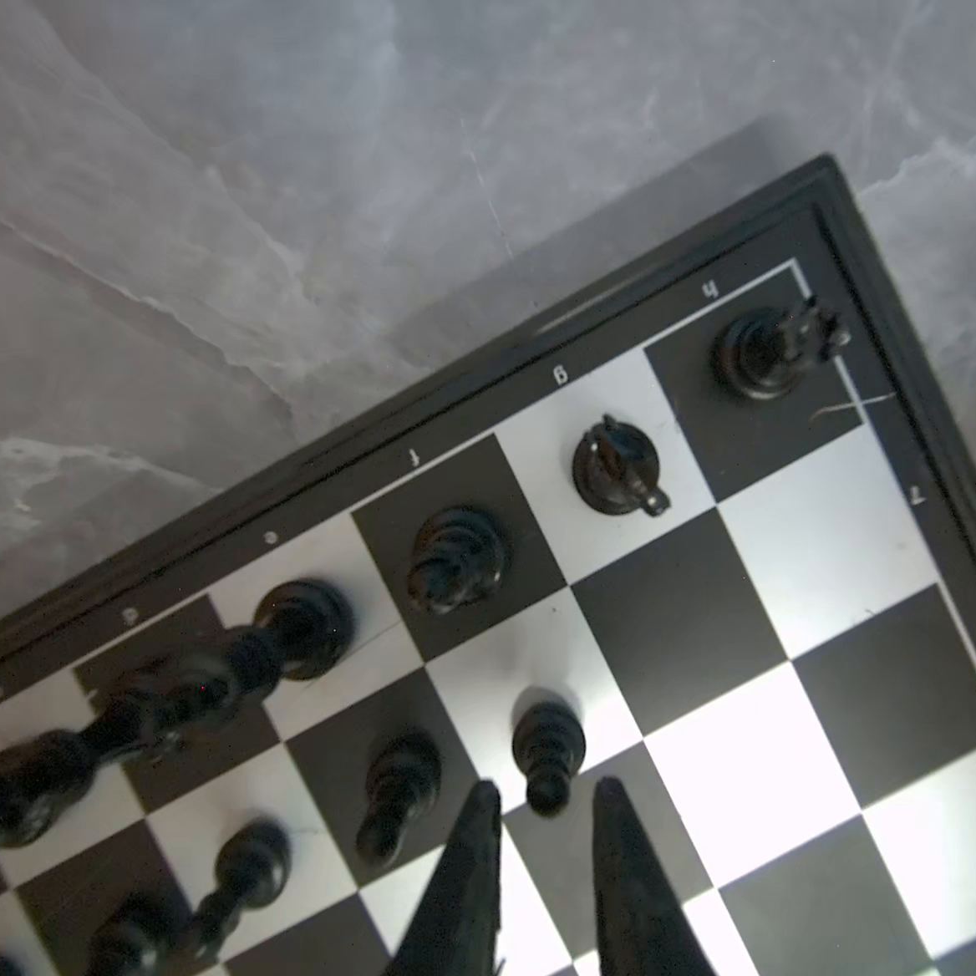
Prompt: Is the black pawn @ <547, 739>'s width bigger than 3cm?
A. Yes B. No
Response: B

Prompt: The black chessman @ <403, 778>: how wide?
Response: 1.3cm

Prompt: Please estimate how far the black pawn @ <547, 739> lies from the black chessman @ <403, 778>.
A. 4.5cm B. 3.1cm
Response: B

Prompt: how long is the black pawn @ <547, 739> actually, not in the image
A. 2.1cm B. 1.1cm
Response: A

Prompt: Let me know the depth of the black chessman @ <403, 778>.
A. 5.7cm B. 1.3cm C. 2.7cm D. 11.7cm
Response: D

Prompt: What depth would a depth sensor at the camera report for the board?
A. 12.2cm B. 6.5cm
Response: A

